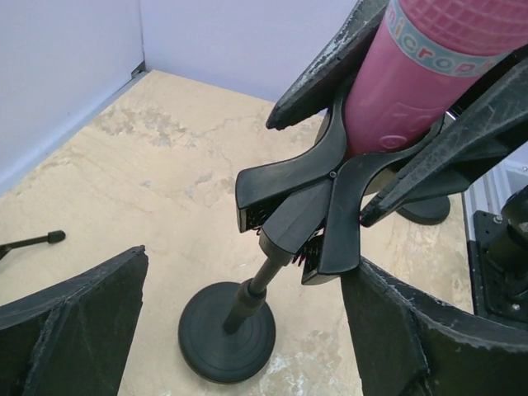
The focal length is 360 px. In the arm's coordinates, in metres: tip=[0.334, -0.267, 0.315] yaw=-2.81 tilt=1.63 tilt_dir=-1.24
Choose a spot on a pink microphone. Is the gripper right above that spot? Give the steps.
Pink microphone: at (443, 39)
Spot straight below the gripper: (243, 259)
Offset right in the image: about 0.046 m
Offset up in the image: about 0.003 m
Image right, in the arm's axes = (cos(yaw), sin(yaw)) = (cos(-2.81), sin(-2.81)) = (-0.946, -0.326)
Image up, in the arm's axes = (-sin(yaw), cos(yaw)) = (0.326, -0.946)
Move = offset right * image right + offset up * image up = 0.046 * (-0.946, -0.326) + 0.003 * (0.326, -0.946) = (-0.043, -0.018) m
Target = tip + move = (0.334, -0.267) + (-0.043, -0.018) = (0.291, -0.285) m
Distance to move = sqrt((-0.043)^2 + (-0.018)^2) = 0.047 m
Lined up (within 0.02 m)? 0.047 >= 0.02, so no
